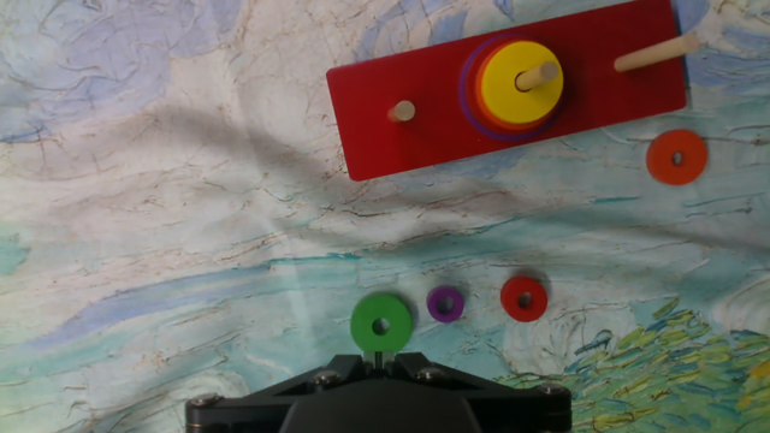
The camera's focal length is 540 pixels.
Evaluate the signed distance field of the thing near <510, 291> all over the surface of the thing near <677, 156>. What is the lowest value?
About 3.3 inches.

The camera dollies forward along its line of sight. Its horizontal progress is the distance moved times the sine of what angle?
About 7 deg.

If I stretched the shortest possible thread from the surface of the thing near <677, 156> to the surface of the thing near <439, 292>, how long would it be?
About 4.7 inches.

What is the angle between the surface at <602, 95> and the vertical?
About 89 deg.

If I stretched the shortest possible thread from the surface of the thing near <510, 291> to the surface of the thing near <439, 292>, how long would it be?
About 0.8 inches.

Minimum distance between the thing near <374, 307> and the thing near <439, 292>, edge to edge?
About 0.4 inches.

